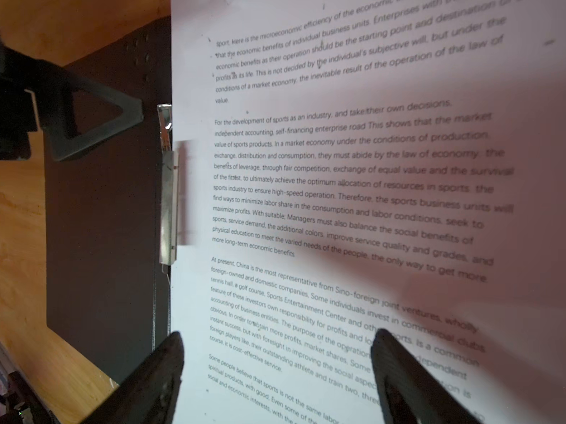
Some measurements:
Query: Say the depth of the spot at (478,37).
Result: The spot at (478,37) sits about 9.2 centimetres away.
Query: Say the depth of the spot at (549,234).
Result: The spot at (549,234) sits about 8.8 centimetres away.
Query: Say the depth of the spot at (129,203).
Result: The spot at (129,203) sits about 21.4 centimetres away.
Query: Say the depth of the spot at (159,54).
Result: The spot at (159,54) sits about 18.3 centimetres away.
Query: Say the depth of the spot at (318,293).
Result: The spot at (318,293) sits about 13.2 centimetres away.
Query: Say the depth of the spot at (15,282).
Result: The spot at (15,282) sits about 39.1 centimetres away.
